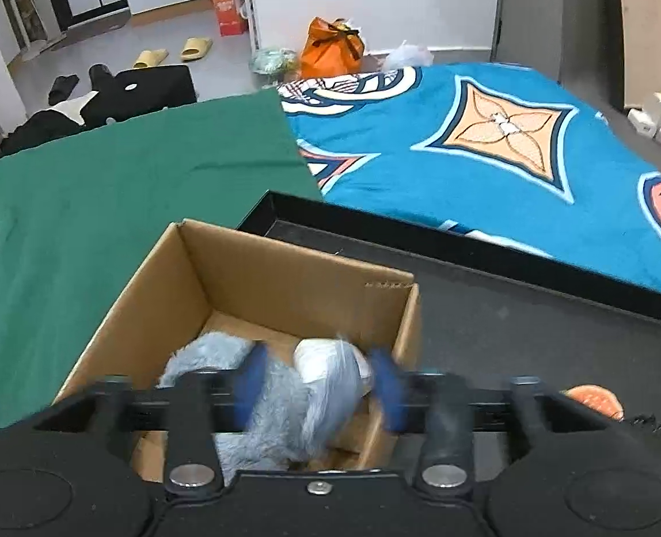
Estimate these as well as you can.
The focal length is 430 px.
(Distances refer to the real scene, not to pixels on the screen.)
[request] What's the distance between pixel (358,491) and pixel (148,81)?
[reply] ~1279 mm
[request] How far is pixel (402,73) from where the picture was taken?
[reply] ~539 mm
[request] Estimate how far from the lens pixel (358,491) is.
[reply] ~56 mm
